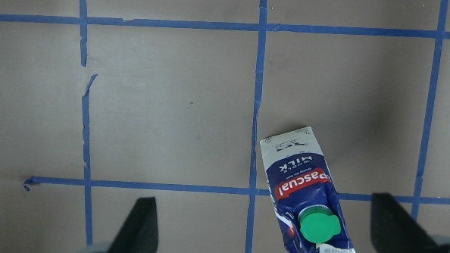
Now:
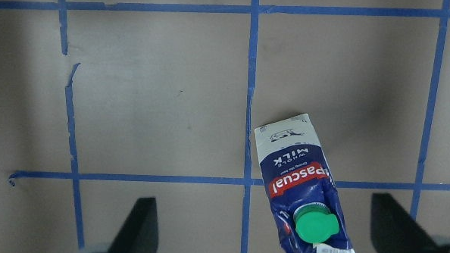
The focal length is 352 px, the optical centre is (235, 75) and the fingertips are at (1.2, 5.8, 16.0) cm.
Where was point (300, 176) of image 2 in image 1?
[304, 180]
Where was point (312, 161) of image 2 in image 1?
[316, 167]
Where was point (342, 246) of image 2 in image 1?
[343, 246]
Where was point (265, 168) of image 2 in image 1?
[271, 174]
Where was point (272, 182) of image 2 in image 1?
[278, 186]
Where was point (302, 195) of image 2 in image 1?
[306, 197]
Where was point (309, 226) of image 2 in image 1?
[313, 226]
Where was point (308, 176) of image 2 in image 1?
[312, 180]
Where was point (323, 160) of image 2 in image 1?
[326, 168]
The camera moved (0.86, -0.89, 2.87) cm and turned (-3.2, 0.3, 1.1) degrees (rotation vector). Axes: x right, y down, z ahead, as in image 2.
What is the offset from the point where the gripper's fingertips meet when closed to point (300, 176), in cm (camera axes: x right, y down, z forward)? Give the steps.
In image 1: (304, 180)
Lens distortion: small
With the camera's turn undone = (304, 180) rotated by (3.2, -0.3, -1.1) degrees = (303, 158)
Disparity in y = 158 - 176 = -18 px
Pixels from centre = 158 - 75 = 83 px
Depth = (focal length · move down - pixels from centre · move ahead) / disparity = (352 · (-0.89) - 83 · 2.87) / (-18) = (-313.28 - 238.21) / (-18) = -551.49 / (-18) = 30.6 cm
Right of the camera = (x - centre x) · depth / focal length = (300 - 235) · 30.6 / 352 = 5.7 cm
Down from the camera = (y - centre y) · depth / focal length = (176 - 75) · 30.6 / 352 = 8.8 cm
Offset = (right, down, depth) - fingertips = (5.7, 8.8, 30.6) - (1.2, 5.8, 16.0) = (4.5, 3.0, 14.6) cm
Would closing now pinch that exact spot? no
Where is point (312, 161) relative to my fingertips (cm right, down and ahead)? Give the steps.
In image 1: (316, 167)
Lens distortion: small
With the camera's turn undone = (316, 167) rotated by (3.2, -0.3, -1.1) degrees = (315, 145)
Disparity in y = 145 - 161 = -16 px
Pixels from centre = 145 - 75 = 70 px
Depth = (focal length · move down - pixels from centre · move ahead) / disparity = (352 · (-0.89) - 70 · 2.87) / (-16) = (-313.28 - 200.9) / (-16) = -514.18 / (-16) = 32.1 cm
Right of the camera = (x - centre x) · depth / focal length = (312 - 235) · 32.1 / 352 = 7.0 cm
Down from the camera = (y - centre y) · depth / focal length = (161 - 75) · 32.1 / 352 = 7.8 cm
Offset = (right, down, depth) - fingertips = (7.0, 7.8, 32.1) - (1.2, 5.8, 16.0) = (5.8, 2.0, 16.1) cm
Would closing now pinch that exact spot? no
